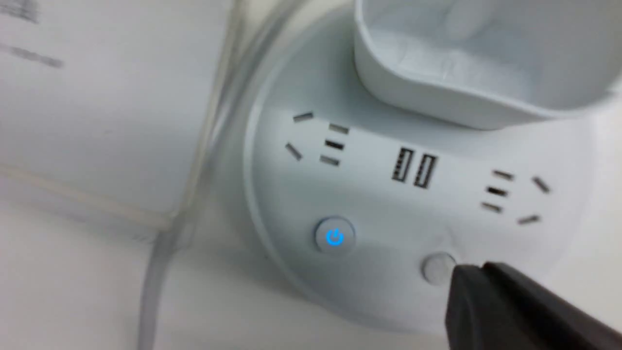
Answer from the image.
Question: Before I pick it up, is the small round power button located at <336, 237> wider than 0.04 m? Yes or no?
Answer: No

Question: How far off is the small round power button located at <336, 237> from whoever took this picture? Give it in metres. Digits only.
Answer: 0.169

